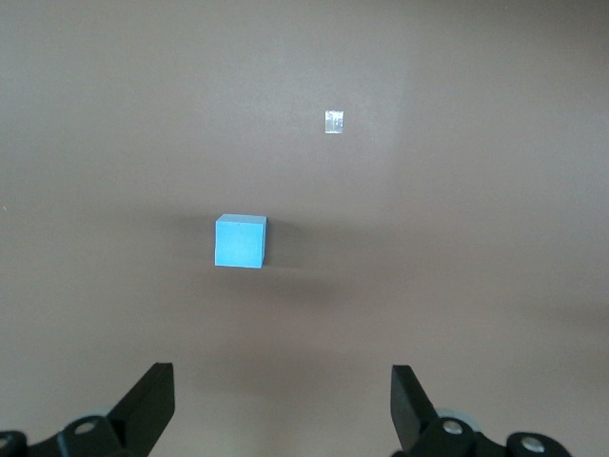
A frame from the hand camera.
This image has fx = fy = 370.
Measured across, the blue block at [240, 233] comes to 2.5 in.
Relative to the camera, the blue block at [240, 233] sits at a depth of 18.9 in.
